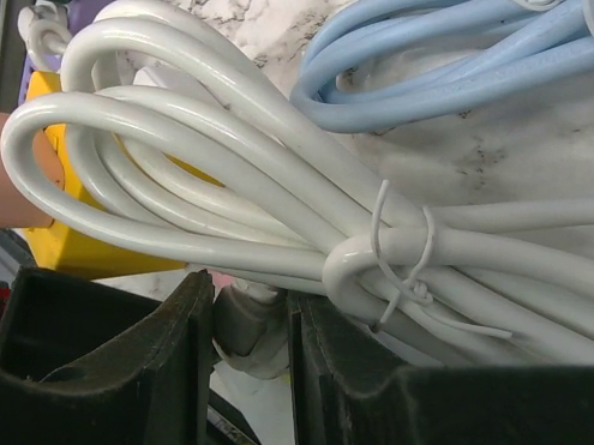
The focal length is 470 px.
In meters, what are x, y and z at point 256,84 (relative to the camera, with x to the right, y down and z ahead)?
(-0.009, -0.029, 0.098)

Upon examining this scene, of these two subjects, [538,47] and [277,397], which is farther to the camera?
[277,397]

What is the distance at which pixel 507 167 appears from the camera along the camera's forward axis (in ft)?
0.473

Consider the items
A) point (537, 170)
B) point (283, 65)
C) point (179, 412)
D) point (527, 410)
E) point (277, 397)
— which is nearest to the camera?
point (527, 410)

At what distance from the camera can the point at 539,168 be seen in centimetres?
13.8

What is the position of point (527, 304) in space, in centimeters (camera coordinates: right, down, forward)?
(5.1, 1.8, 10.6)

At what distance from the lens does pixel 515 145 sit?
0.142m

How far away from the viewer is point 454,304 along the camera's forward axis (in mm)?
105

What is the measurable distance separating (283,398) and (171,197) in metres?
0.093

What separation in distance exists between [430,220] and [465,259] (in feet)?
0.035

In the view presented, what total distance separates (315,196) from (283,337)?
56 millimetres

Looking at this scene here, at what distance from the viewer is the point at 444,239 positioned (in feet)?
0.324

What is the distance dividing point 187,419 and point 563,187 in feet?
0.379

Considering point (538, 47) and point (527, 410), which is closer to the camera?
point (527, 410)

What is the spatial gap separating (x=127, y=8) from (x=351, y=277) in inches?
3.15

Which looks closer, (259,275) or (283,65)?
(259,275)

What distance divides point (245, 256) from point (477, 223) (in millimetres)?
53

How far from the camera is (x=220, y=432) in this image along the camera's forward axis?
0.871 ft

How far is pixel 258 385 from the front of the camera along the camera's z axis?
0.180 metres

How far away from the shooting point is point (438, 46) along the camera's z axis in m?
0.155

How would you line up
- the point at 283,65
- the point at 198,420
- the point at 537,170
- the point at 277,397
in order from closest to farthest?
the point at 198,420, the point at 537,170, the point at 277,397, the point at 283,65

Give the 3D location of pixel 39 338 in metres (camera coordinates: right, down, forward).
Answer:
(-0.086, 0.039, 0.152)

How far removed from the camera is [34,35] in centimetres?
25.3
